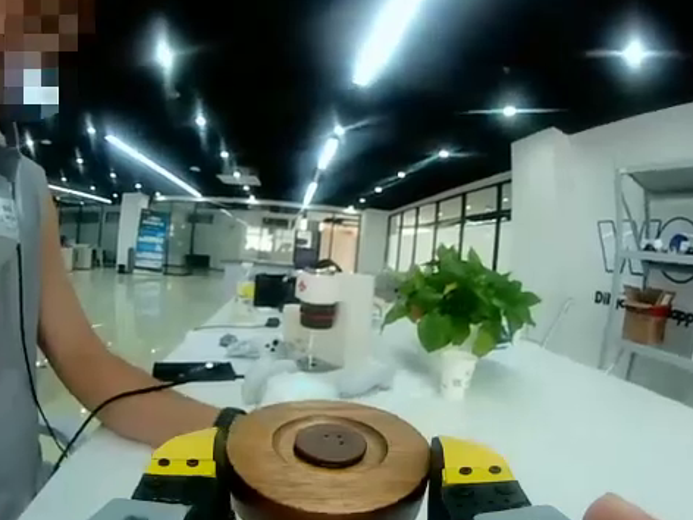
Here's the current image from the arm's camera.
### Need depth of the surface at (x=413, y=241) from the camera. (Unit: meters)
The depth is 6.005 m.

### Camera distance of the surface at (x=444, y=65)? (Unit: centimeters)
233.0 cm from the camera.

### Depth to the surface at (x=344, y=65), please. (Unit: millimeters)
2509 mm or so.

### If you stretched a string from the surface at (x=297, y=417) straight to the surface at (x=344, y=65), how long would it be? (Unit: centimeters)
My estimate is 305.5 cm.

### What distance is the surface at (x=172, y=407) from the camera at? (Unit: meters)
It's roughly 0.292 m from the lens.

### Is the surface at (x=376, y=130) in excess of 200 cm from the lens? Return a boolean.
true

